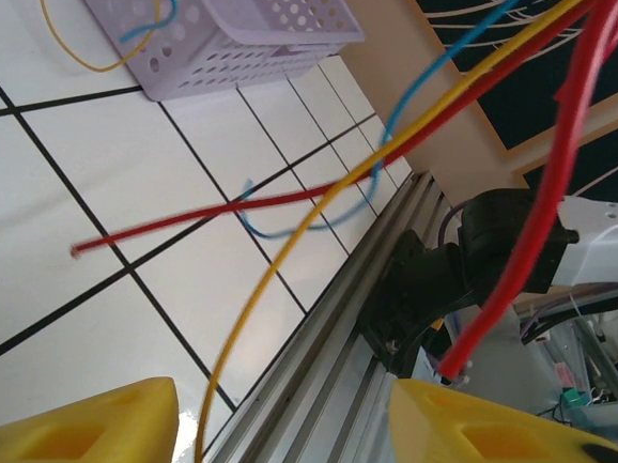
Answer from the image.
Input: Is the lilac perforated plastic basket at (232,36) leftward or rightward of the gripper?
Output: From what I can see, left.
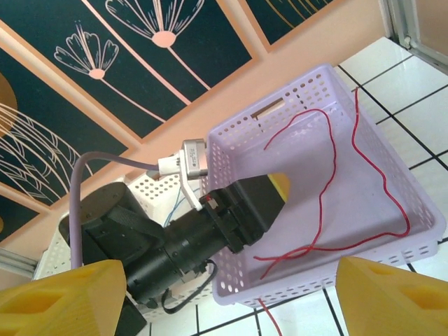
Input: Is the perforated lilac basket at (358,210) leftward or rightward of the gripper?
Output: From what I can see, right.
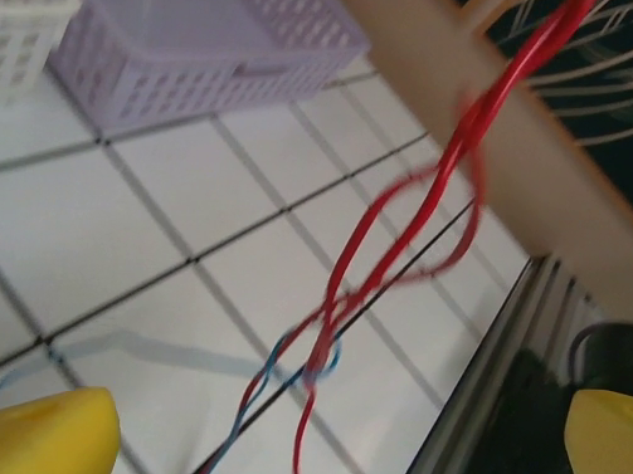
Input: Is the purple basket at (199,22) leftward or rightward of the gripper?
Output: From what I can see, left.
